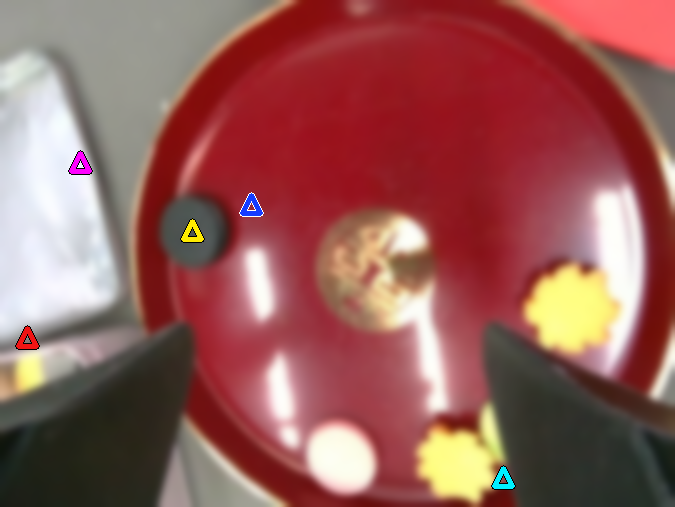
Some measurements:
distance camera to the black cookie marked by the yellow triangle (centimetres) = 30
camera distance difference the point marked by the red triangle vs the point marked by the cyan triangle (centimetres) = 12
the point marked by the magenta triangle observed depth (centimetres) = 35
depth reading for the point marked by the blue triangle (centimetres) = 30
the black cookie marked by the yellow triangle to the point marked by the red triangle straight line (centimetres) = 19
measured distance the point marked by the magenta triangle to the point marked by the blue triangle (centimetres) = 14
